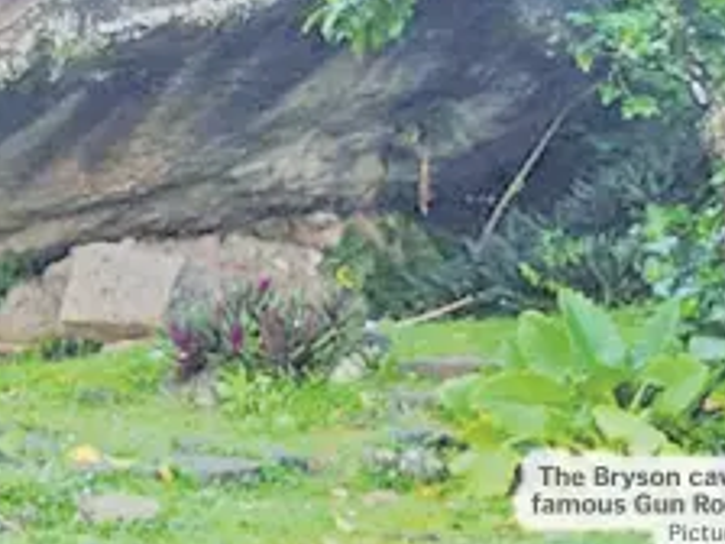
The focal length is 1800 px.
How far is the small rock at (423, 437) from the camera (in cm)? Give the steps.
Edges: (390, 436), (455, 439)
Real size ≈ 21.2 cm
Apparent size = √((455 - 390)² + (439 - 436)²) = 65 px
Distance = focal length × real size / apparent size = 1800 × 21.2 / 65 = 587.1 cm
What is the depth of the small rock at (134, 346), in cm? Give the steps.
Edges: (101, 349), (160, 340)
Real size ≈ 28.1 cm
Apparent size = √((160 - 101)² + (349 - 340)²) = 60 px
Distance = focal length × real size / apparent size = 1800 × 28.1 / 60 = 843.0 cm
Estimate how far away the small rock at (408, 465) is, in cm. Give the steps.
Edges: (367, 464), (449, 467)
Real size ≈ 26.0 cm
Apparent size = √((449 - 367)² + (467 - 464)²) = 82 px
Distance = focal length × real size / apparent size = 1800 × 26.0 / 82 = 570.7 cm
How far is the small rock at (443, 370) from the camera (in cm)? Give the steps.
Edges: (398, 370), (488, 363)
Real size ≈ 37.2 cm
Apparent size = √((488 - 398)² + (370 - 363)²) = 90 px
Distance = focal length × real size / apparent size = 1800 × 37.2 / 90 = 744.0 cm
